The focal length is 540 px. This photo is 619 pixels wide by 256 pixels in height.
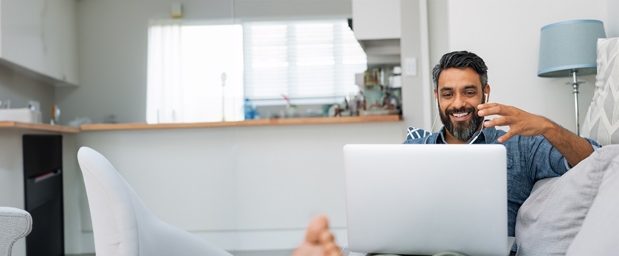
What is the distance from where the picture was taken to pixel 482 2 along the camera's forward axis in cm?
254

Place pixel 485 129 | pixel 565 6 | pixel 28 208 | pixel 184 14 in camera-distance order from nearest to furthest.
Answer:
pixel 485 129 → pixel 565 6 → pixel 28 208 → pixel 184 14

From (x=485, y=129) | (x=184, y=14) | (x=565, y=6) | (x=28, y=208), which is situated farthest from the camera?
(x=184, y=14)

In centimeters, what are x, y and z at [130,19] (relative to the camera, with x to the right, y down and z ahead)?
(-176, -107, 531)

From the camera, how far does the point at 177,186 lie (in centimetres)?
376

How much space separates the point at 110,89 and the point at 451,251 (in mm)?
4705

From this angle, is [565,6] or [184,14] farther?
[184,14]

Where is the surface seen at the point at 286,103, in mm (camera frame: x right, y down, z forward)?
(-242, -254, 5562)

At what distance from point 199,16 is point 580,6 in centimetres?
356

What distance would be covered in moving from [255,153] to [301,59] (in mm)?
2036

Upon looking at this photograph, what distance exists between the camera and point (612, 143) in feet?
5.59

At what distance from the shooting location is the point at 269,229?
3.75 meters

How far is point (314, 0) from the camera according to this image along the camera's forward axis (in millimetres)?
5422

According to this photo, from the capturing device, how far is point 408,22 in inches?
147

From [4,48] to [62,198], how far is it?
1.09m

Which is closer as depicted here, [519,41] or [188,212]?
[519,41]

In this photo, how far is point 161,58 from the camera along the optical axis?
509 centimetres

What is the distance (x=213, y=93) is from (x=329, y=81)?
1.41m

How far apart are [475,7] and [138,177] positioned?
2.48 meters

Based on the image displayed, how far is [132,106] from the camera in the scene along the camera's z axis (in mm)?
5234

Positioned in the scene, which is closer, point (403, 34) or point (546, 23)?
point (546, 23)

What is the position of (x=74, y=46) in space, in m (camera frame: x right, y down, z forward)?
(-2.13, -0.74, 4.89)

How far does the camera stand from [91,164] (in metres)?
1.41
